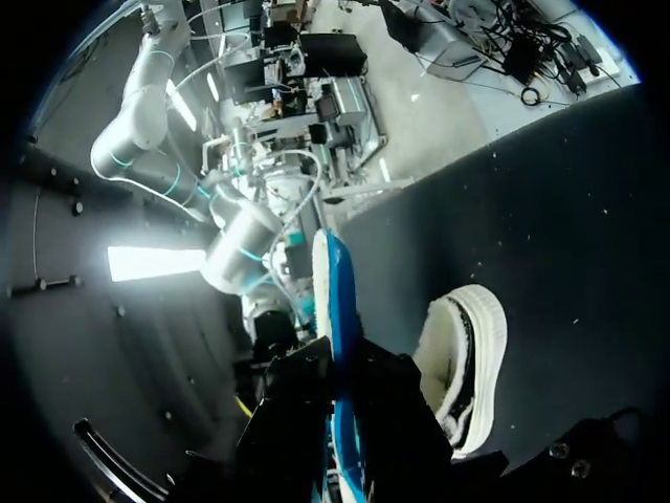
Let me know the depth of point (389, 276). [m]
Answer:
0.408 metres
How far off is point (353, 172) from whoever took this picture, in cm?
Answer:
245.5 centimetres
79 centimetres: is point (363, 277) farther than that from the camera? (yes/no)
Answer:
No
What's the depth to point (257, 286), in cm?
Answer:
39.9 centimetres
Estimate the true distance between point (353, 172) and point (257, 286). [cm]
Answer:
233.6 centimetres
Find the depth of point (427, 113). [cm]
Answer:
103.4 centimetres
